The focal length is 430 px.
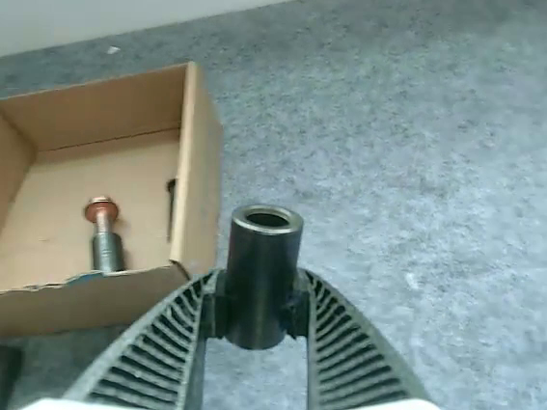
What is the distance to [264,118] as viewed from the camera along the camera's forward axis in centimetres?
31.1

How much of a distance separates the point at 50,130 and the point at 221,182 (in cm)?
13.8

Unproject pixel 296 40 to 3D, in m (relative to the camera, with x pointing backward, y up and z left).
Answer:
(-0.367, 0.140, -0.020)

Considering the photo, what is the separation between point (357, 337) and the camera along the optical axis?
9.5 centimetres

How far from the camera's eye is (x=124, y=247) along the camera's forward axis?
0.847 ft

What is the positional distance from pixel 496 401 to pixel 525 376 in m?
0.016

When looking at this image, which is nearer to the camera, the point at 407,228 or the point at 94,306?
the point at 94,306

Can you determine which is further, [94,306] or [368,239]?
[368,239]

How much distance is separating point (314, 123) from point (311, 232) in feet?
0.302

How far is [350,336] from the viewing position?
0.095m

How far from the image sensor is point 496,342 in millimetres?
187

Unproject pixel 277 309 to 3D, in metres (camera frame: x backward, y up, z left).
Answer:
(-0.112, -0.027, -0.001)

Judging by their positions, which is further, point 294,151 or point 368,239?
point 294,151

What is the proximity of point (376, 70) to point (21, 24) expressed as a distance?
35.0 cm

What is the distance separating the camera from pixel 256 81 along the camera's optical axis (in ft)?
1.120

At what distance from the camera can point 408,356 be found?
19.0 centimetres

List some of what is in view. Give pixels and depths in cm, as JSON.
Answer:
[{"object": "sleeve", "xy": [263, 274], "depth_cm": 10.7}]

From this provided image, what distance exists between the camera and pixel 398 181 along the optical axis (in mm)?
251
